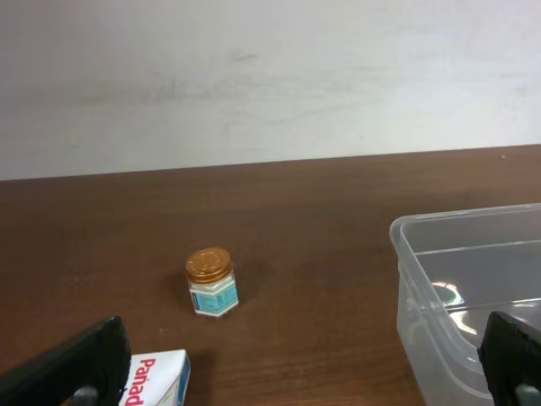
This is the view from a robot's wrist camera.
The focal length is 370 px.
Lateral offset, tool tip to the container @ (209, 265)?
Something like 8.4 cm left.

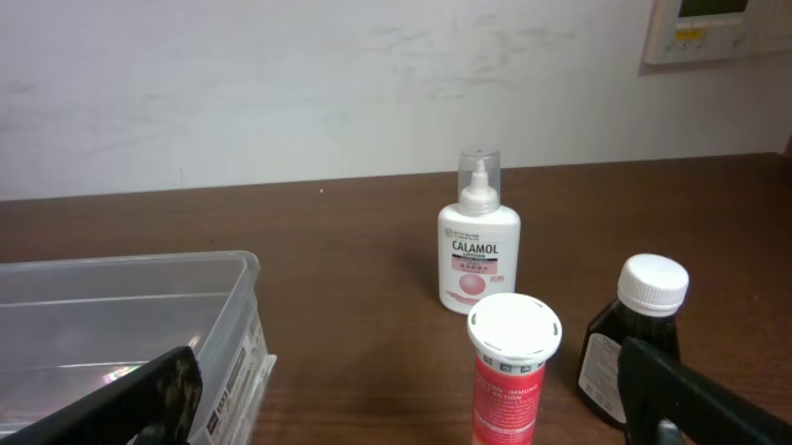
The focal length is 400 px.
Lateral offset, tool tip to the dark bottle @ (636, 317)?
Something like 12.9 cm right.

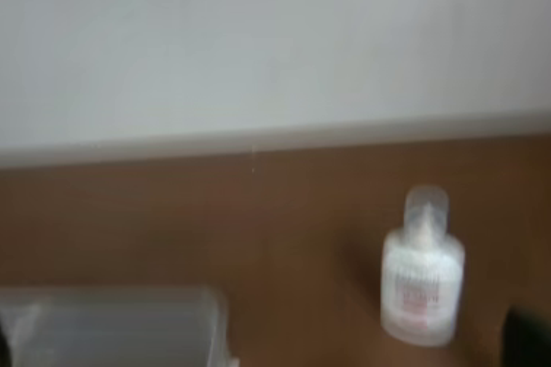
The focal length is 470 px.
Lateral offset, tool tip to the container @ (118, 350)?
Something like 11.2 cm left.

